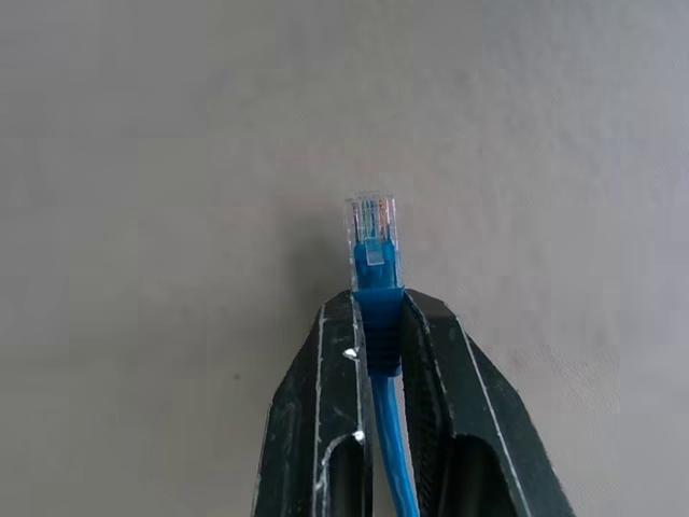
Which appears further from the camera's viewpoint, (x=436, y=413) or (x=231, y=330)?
(x=231, y=330)

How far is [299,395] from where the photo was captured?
6.3cm

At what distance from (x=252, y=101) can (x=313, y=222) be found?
37 millimetres

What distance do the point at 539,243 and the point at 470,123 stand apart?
0.124ft

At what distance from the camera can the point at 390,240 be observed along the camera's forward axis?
0.096 meters

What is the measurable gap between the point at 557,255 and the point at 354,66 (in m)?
0.075

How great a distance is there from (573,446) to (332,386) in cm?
7.9

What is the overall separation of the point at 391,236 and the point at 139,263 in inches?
2.50

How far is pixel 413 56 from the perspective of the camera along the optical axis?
0.385 ft

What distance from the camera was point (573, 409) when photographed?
0.108 m

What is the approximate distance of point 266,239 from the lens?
0.359ft

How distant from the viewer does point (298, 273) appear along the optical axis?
0.109 metres

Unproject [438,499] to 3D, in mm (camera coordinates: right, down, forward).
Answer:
(15, 37, 65)

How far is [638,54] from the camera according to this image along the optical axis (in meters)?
0.120

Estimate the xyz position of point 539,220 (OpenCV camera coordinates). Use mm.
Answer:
(54, -10, 114)

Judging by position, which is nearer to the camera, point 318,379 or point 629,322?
point 318,379

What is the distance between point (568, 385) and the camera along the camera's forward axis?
4.28 inches

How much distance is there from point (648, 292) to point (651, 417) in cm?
3.2

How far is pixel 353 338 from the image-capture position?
7.2 centimetres

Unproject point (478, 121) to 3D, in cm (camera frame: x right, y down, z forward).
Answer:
(3.8, -3.8, 11.7)

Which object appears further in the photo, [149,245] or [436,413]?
[149,245]
